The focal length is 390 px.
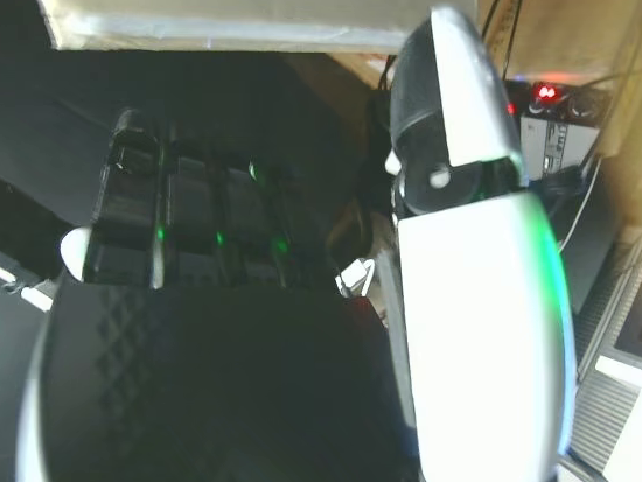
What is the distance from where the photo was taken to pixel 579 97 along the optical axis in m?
0.486

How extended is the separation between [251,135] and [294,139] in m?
0.123

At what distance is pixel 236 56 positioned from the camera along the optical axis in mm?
767

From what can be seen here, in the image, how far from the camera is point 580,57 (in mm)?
476

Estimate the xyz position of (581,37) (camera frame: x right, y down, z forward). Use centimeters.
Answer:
(31.3, -24.4, 47.2)

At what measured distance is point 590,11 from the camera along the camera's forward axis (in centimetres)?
46.4

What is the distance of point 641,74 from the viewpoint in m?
0.470

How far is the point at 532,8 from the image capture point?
1.656 ft

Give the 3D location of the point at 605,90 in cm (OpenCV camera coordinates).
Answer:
(34.3, -18.2, 47.1)

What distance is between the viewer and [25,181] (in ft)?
1.822

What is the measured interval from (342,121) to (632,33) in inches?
25.41

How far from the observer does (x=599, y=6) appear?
0.458 m

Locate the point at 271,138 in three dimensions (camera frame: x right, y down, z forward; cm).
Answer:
(-10.7, -21.9, 86.1)

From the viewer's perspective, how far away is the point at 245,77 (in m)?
0.794
